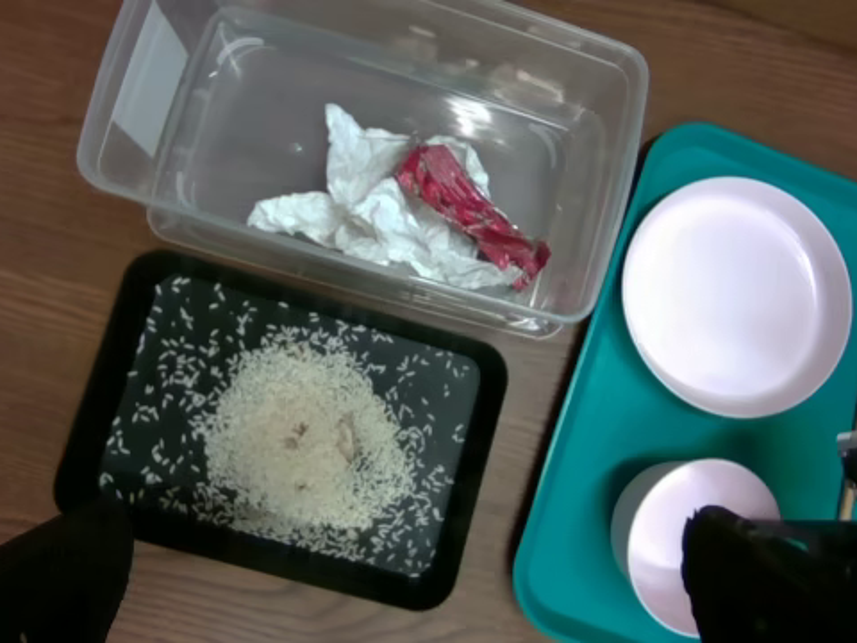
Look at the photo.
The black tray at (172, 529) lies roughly 37 centimeters from the fingertips.
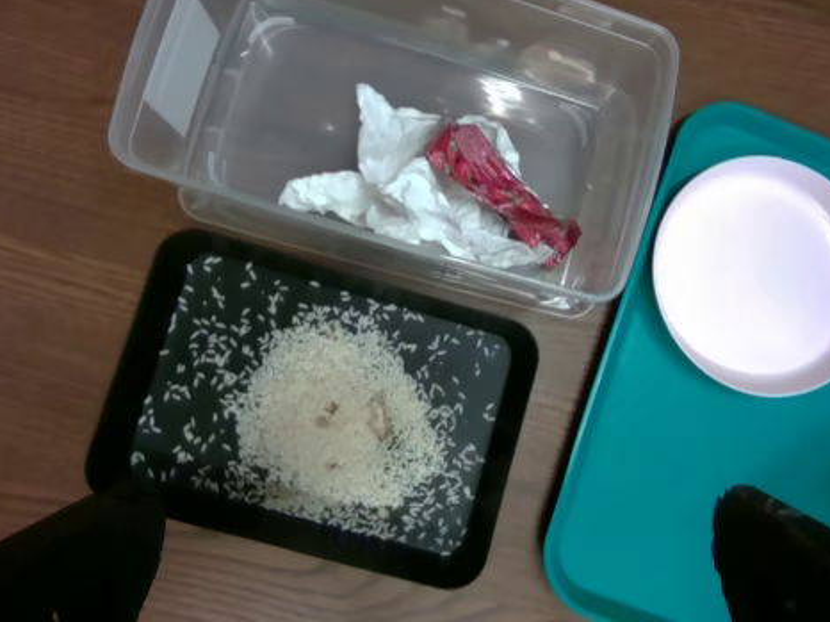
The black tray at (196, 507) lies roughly 37 centimeters from the fingertips.
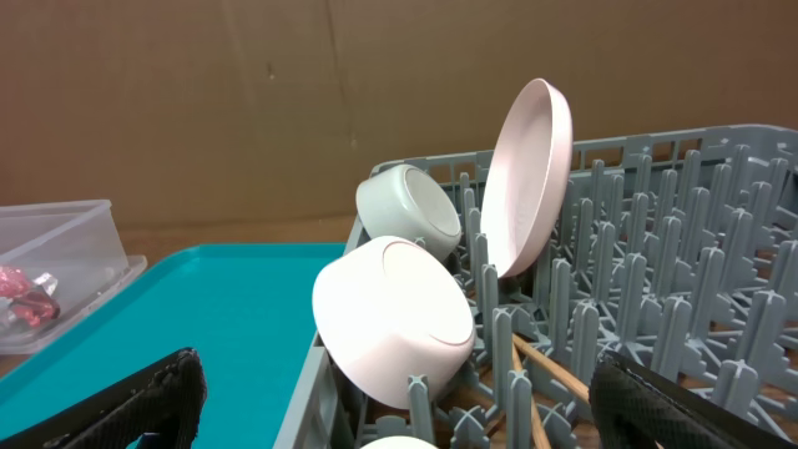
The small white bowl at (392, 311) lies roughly 14 centimeters from the fingertips.
